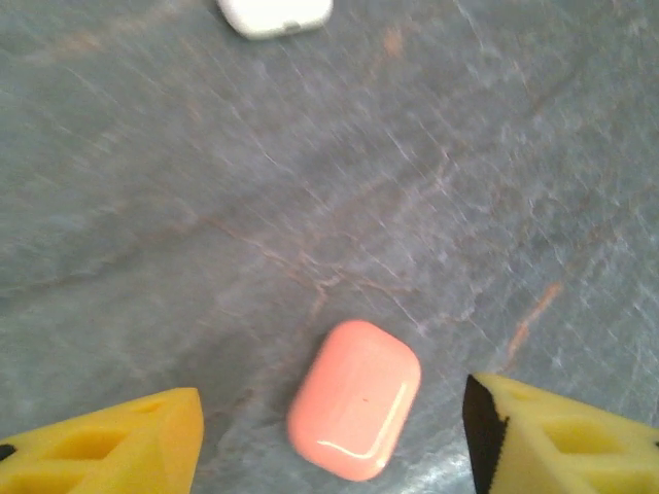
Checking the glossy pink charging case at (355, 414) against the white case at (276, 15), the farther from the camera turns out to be the white case.
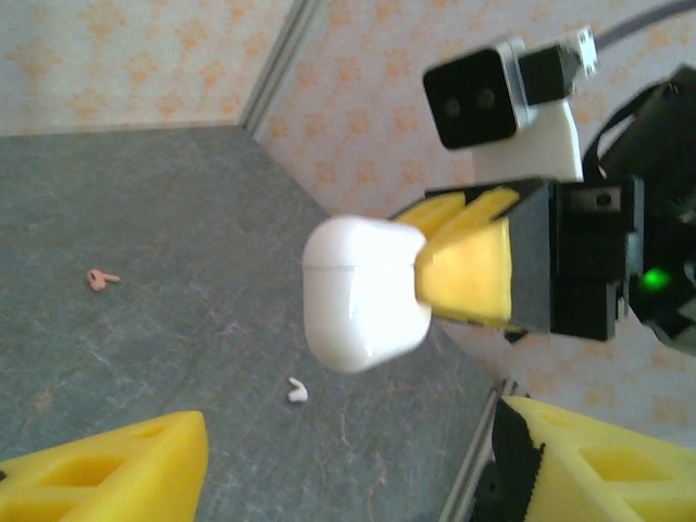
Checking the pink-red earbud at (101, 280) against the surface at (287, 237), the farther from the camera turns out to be the surface at (287, 237).
